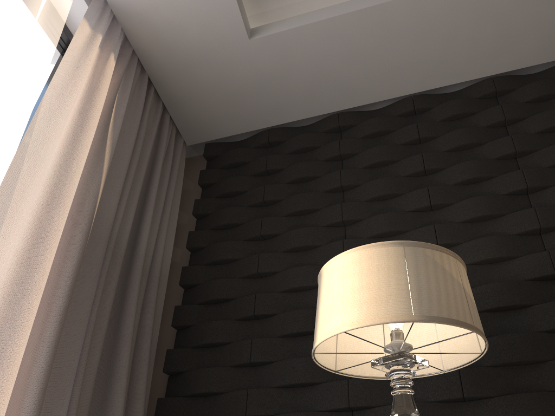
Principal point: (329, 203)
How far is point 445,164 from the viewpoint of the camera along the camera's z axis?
7.17 ft

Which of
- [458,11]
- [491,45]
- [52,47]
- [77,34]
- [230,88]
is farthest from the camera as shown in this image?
[230,88]

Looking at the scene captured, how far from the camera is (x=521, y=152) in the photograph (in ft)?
6.88

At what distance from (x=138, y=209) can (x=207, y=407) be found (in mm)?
936

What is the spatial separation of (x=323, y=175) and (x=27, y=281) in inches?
52.9

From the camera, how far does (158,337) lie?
2.20 meters

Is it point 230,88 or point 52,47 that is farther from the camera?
point 230,88

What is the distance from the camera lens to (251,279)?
7.11 feet

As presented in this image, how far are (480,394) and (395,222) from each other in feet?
2.50

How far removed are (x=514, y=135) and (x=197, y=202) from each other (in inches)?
62.7

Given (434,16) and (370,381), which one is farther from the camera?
(434,16)

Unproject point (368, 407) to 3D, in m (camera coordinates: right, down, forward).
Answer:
(0.14, 0.72, 1.69)

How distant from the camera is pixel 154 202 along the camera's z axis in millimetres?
2201

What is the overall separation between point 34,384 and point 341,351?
2.82ft

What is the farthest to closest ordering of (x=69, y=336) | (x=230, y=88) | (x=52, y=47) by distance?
(x=230, y=88) → (x=52, y=47) → (x=69, y=336)

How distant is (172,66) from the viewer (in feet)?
7.59

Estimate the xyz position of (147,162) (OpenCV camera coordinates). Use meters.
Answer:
(-0.86, -0.19, 2.25)

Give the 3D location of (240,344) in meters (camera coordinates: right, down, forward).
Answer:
(-0.37, 0.58, 1.96)

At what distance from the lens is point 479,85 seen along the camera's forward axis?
239cm

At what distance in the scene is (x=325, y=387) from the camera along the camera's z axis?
69.7 inches

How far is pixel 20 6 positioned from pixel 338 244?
1.43 metres

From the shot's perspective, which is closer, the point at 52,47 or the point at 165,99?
the point at 52,47

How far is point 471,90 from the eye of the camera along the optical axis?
240 centimetres
